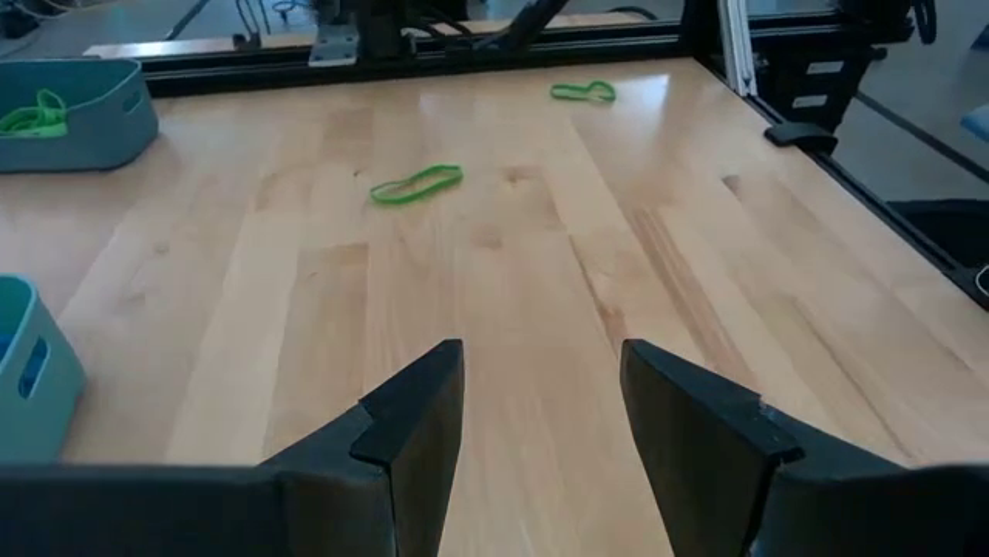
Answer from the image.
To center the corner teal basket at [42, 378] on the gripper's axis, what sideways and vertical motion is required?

left 223 mm and down 65 mm

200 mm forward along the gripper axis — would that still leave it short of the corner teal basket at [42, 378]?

nope

